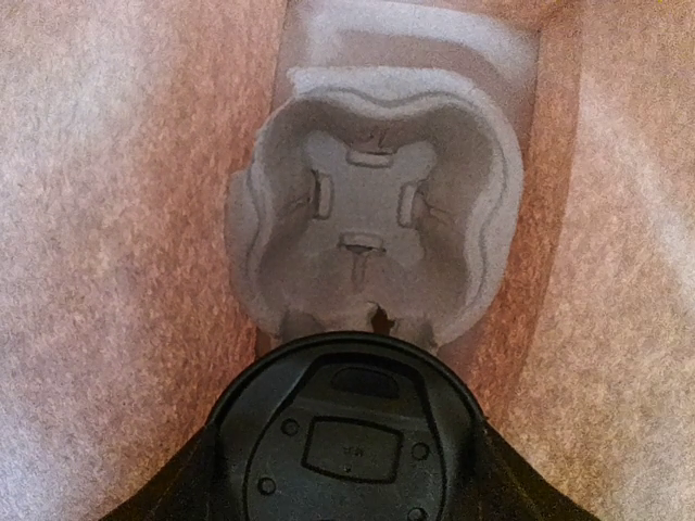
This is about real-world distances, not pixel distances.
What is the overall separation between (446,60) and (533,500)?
15.9 centimetres

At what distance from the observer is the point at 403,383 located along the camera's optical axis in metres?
0.087

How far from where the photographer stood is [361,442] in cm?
8.0

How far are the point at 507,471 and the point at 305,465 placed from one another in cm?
4.5

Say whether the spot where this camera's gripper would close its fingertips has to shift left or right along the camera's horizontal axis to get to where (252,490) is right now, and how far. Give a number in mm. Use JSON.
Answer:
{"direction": "left", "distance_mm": 21}

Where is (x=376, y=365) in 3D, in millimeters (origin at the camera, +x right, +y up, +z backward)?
(9, -26, -89)

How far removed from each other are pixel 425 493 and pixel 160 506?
0.057 m

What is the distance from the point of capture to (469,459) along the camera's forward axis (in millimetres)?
75

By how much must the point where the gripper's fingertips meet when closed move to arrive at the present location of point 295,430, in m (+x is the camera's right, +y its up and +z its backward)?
(-0.011, 0.011, 0.012)

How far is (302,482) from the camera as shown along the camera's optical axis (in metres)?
0.075

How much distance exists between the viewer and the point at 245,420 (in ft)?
0.270

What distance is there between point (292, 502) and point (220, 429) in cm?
2.4

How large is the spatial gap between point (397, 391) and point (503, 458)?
0.030 meters

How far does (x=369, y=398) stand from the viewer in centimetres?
8.5

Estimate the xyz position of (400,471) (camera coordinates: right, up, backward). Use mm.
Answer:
(14, -49, -76)

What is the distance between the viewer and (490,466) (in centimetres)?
6.6

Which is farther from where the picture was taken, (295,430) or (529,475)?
(295,430)

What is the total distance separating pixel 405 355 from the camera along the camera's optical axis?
0.295 ft

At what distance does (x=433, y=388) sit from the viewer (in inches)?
3.34

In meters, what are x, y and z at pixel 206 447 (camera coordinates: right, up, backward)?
(-0.030, -0.044, -0.075)

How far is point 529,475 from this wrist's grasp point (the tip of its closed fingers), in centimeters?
5.2
